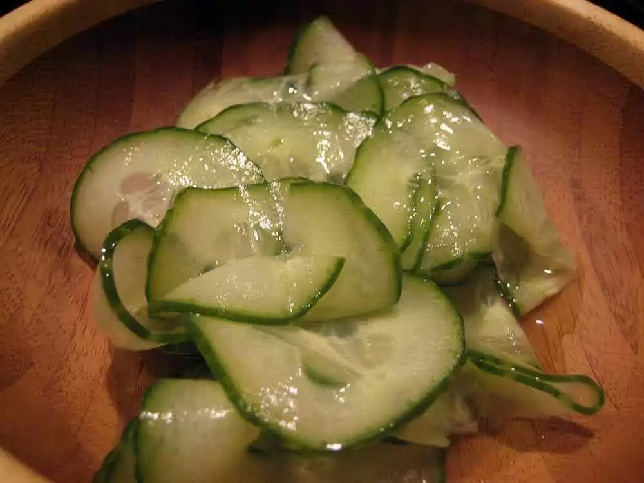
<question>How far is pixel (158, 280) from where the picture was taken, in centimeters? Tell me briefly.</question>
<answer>Relative to the camera, pixel (158, 280) sits at a depth of 17.8 cm.</answer>
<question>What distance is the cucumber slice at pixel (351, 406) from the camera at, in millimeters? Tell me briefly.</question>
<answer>The cucumber slice at pixel (351, 406) lies at roughly 167 mm from the camera.</answer>
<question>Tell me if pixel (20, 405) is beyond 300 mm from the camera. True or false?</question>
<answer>false</answer>
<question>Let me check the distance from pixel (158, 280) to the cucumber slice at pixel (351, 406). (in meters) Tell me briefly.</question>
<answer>distance from pixel (158, 280) to the cucumber slice at pixel (351, 406) is roughly 0.042 m</answer>
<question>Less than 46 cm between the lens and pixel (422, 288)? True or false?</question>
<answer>true</answer>
